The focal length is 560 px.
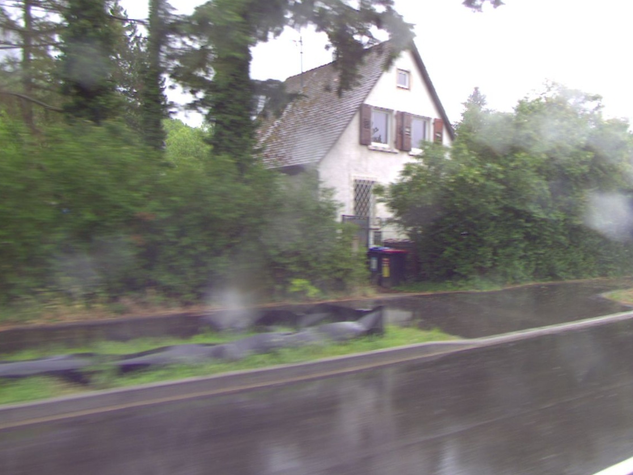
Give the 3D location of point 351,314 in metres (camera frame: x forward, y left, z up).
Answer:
(7.99, -0.49, -1.04)

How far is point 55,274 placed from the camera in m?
8.68

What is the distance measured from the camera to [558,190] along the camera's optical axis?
1449 cm

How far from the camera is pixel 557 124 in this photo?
47.9 feet

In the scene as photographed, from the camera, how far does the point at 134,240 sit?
898cm

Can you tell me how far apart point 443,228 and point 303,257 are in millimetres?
4368

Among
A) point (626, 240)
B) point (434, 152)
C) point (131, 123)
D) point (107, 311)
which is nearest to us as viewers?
point (107, 311)

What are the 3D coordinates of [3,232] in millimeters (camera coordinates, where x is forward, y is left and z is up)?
(7981, 4503, 63)

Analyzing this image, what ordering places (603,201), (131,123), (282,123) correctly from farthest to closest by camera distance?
(282,123) → (603,201) → (131,123)

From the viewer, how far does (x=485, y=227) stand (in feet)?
45.0

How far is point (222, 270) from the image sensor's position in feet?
32.4

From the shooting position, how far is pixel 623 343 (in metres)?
17.8

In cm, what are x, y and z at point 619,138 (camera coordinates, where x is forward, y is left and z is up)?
(1609, -872, 273)

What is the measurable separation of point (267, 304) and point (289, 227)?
1495 mm

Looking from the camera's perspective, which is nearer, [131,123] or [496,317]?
[131,123]

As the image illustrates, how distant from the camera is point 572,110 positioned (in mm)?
16909

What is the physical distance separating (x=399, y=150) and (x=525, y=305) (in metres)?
8.61

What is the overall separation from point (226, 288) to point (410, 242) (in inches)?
293

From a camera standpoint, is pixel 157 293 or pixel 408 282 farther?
pixel 408 282

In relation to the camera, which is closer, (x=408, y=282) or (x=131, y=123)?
(x=131, y=123)

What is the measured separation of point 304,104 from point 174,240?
15.1 m

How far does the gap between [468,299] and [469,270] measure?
69 centimetres

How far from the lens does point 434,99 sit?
74.3 ft
